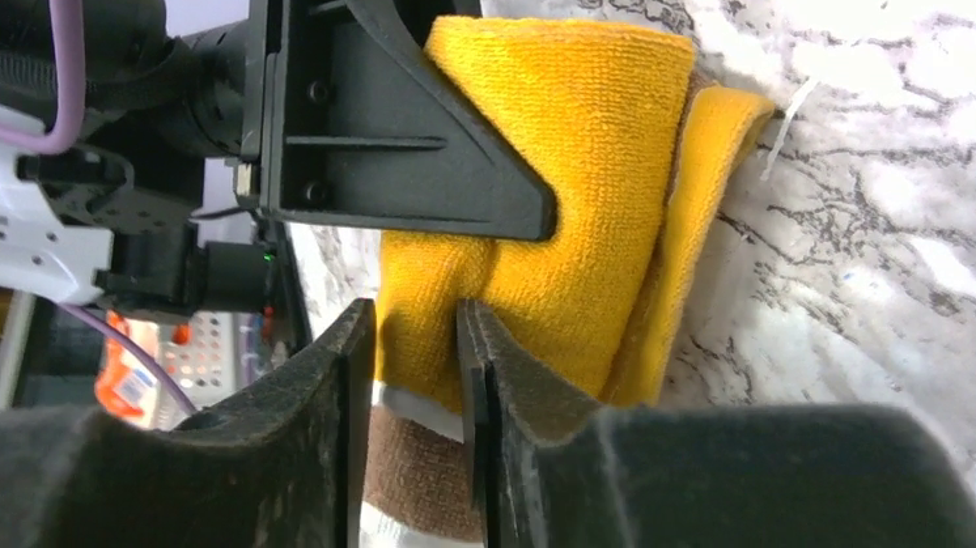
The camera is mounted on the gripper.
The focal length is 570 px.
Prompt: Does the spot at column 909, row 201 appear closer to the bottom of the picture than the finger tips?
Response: no

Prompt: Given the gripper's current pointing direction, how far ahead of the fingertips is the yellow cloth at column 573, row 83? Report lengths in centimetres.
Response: 3.3 cm

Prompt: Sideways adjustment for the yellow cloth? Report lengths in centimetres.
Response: 3.8 cm right

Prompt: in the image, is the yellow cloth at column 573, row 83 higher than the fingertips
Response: yes

